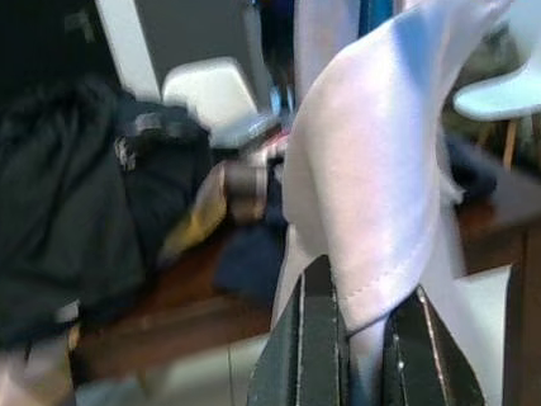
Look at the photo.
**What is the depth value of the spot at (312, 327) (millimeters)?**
about 76 mm

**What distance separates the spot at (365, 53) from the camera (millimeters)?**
about 87 mm

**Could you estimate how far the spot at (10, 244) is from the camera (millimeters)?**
about 573 mm

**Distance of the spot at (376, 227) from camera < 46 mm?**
no

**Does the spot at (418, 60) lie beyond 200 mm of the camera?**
no

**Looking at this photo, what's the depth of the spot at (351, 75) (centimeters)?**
about 8.7 cm

